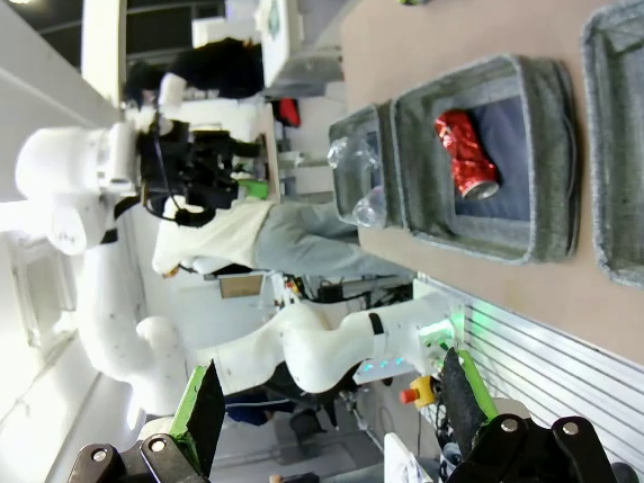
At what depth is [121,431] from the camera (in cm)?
333.4

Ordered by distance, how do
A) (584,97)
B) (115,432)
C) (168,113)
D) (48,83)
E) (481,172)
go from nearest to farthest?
1. (584,97)
2. (168,113)
3. (481,172)
4. (48,83)
5. (115,432)

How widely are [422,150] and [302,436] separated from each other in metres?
4.21

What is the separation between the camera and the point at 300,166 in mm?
2314

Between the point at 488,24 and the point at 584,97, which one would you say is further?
the point at 488,24

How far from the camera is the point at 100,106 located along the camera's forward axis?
4.37 m

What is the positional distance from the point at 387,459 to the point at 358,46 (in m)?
1.14

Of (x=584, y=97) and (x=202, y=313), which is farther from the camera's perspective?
(x=202, y=313)

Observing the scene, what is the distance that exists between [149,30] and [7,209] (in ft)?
14.24

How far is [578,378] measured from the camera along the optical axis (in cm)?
55.3

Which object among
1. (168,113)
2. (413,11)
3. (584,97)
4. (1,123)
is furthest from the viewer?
(1,123)

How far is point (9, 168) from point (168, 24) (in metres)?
4.19

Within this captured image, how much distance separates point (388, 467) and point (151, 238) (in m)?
5.15

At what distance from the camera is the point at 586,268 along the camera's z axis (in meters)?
0.38

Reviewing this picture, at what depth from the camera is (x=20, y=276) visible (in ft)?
6.93

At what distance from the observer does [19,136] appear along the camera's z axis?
2324 mm

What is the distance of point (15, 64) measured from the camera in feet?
7.07

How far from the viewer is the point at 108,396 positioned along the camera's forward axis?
3298mm

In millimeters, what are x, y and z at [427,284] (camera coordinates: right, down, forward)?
(269, 108, 1026)

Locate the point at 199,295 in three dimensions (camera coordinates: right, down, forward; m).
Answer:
(-1.670, 0.731, 5.426)

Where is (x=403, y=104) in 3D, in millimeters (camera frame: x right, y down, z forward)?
(123, -208, 592)

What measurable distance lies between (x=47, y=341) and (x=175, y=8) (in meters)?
5.13

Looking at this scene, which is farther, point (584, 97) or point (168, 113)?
point (168, 113)
